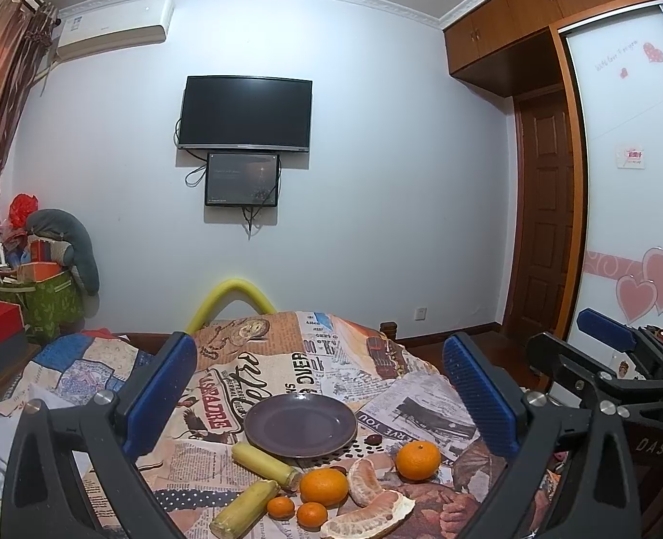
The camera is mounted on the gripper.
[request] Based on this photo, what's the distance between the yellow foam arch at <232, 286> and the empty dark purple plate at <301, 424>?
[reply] ~125.0 centimeters
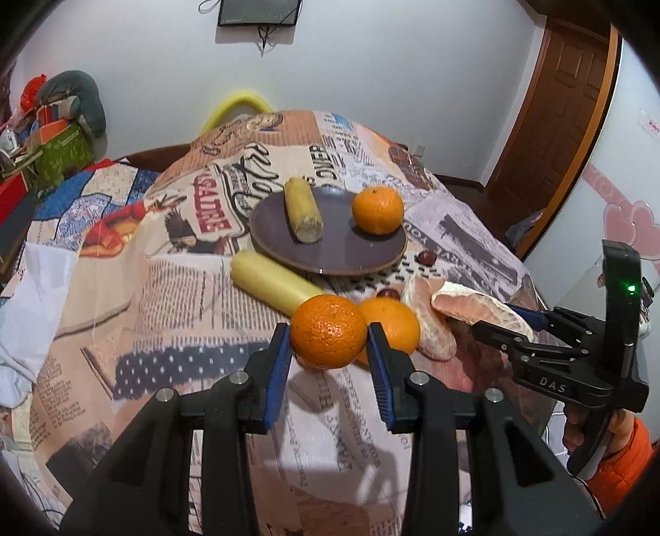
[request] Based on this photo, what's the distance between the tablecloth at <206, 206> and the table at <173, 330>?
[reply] ~18.8 centimeters
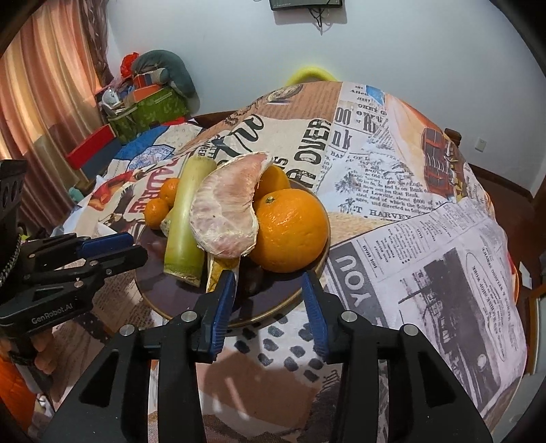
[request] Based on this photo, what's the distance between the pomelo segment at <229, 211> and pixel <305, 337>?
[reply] ~10.2 centimeters
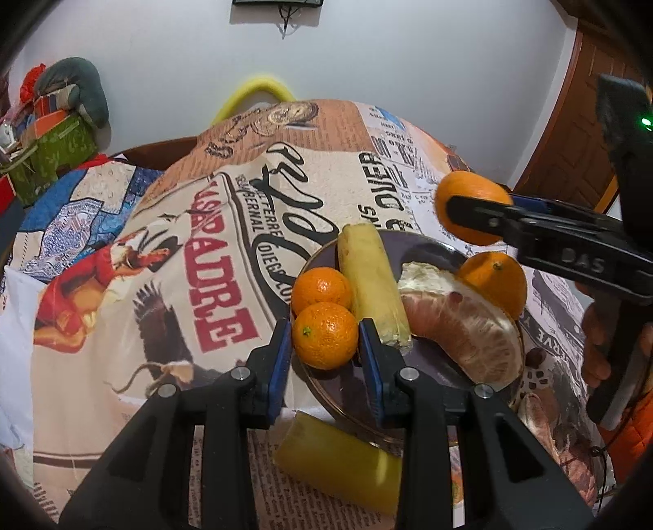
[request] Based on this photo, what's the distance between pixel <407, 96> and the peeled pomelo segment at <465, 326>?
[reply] ~147.9 centimeters
